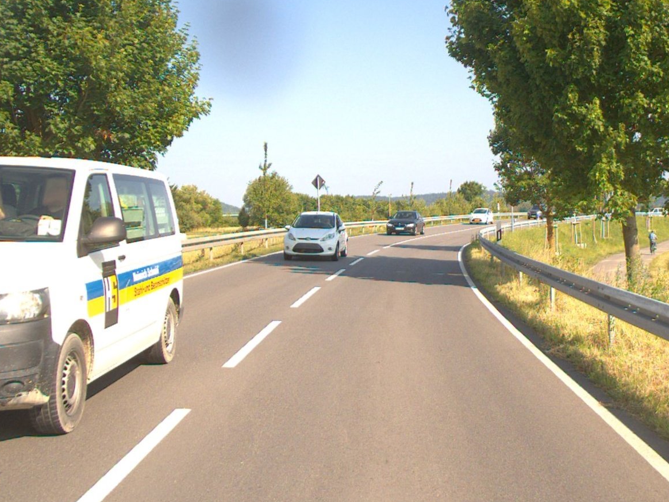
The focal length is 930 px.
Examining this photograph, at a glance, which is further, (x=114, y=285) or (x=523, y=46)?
(x=523, y=46)

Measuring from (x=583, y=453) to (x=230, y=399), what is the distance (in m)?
2.99

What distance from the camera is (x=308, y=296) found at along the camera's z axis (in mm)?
17139

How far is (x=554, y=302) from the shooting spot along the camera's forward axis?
46.9ft

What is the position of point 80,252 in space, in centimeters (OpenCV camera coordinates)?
(-196, 1, 737)

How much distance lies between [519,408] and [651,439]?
4.13 ft

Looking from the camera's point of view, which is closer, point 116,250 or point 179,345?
point 116,250

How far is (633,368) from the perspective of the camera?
875cm

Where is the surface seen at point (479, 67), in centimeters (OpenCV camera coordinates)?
(364, -441, 2303)

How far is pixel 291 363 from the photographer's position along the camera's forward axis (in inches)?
376

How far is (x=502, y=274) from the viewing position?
73.2ft

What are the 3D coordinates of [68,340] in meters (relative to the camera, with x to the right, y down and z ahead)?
(-1.93, 0.62, 6.95)

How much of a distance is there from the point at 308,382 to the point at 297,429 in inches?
72.2

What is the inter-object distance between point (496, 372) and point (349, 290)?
938 centimetres

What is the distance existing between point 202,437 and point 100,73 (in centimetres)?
1537

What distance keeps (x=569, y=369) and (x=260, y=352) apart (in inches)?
132

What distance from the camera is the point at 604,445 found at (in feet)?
20.5

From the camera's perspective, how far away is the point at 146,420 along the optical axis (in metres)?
6.89

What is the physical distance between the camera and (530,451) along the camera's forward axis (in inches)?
240

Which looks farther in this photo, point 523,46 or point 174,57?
point 174,57

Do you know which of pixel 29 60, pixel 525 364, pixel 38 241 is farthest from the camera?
pixel 29 60

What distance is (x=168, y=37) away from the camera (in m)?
22.6

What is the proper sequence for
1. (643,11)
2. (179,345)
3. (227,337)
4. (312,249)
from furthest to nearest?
(312,249) → (643,11) → (227,337) → (179,345)
